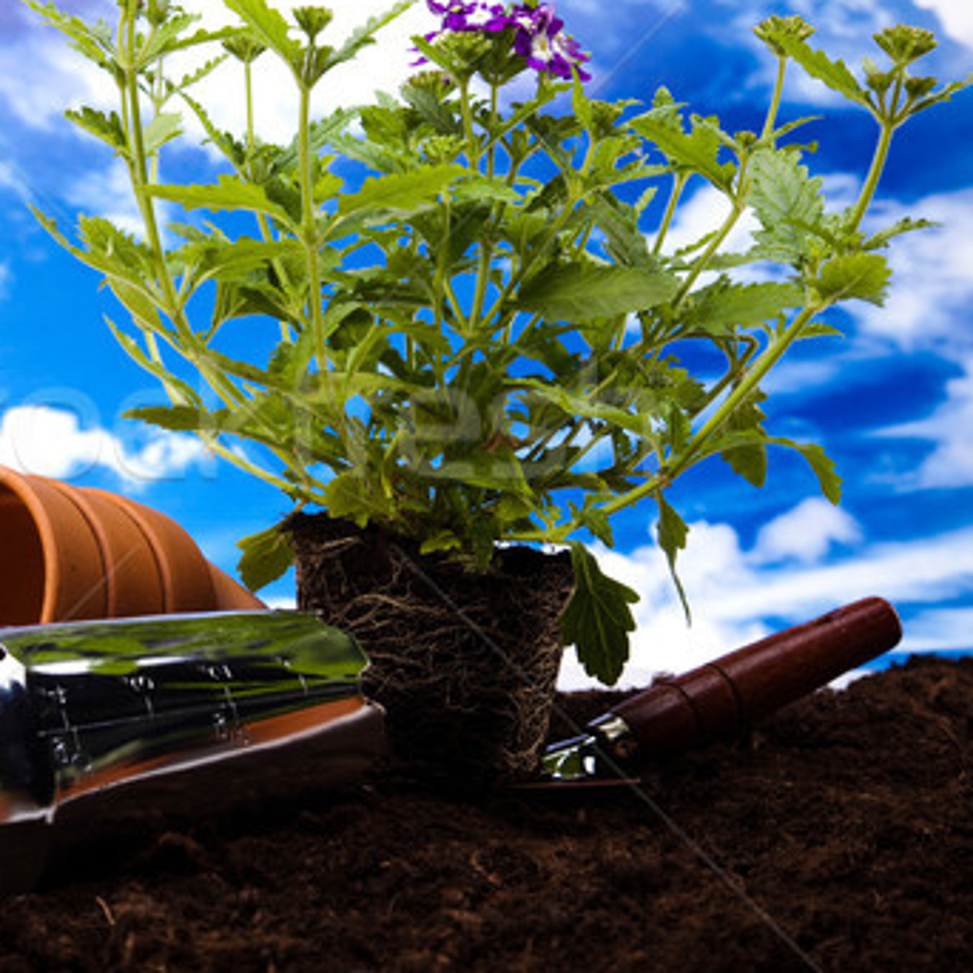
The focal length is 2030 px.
does the exposed root ball sit closer to the lens than the terracotta pot at (9, 567) does
Return a boolean.

True

the depth at the plant stem at (706, 425)? Answer in a sentence.

Measured from the camera, the plant stem at (706, 425) is 0.603m away.

What depth does the camera see the red tool handle at (758, 678) at? Answer in a sentence.

The camera's distance to the red tool handle at (758, 678) comes out to 0.684m.

How far from the camera would you say point (405, 547) is? Answer in a sentence.

Point (405, 547) is at a depth of 0.623m.

Point (126, 52) closer than 0.29m to the lens? Return a boolean.

False

Measure the exposed root ball at (445, 644) to the plant stem at (706, 425), straight line. Answer in a sentence.

The vector from the exposed root ball at (445, 644) to the plant stem at (706, 425) has a length of 0.103m.

How much is the distance from the red tool handle at (758, 678) to the terracotta pot at (9, 567)? Answer in a sentence.

The real-world distance between the red tool handle at (758, 678) and the terracotta pot at (9, 567) is approximately 0.265m.

